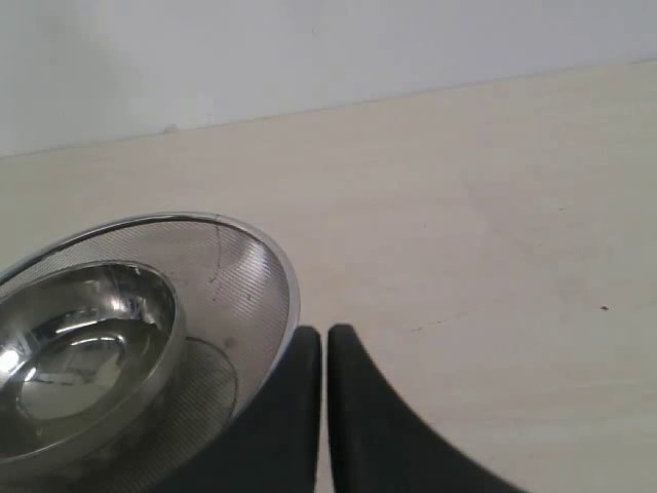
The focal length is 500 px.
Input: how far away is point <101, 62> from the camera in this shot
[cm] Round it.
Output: ~63 centimetres
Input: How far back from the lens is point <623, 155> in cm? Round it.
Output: ~47 centimetres
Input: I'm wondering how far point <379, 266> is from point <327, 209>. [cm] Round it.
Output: ~10 centimetres
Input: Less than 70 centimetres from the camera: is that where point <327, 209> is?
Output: Yes
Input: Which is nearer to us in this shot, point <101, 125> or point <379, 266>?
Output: Point <379, 266>
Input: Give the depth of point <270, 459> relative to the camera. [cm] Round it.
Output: ~7 centimetres
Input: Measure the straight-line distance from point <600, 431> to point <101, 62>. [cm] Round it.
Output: ~64 centimetres
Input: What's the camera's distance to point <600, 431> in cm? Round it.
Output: ~27 centimetres
